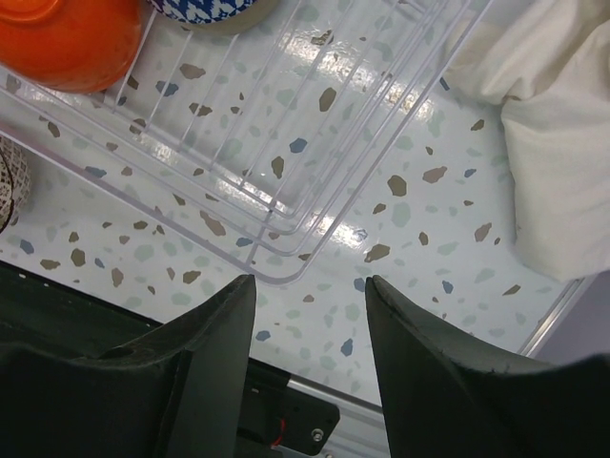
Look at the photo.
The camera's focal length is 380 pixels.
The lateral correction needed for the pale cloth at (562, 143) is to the right.
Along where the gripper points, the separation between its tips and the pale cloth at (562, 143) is 148 mm.
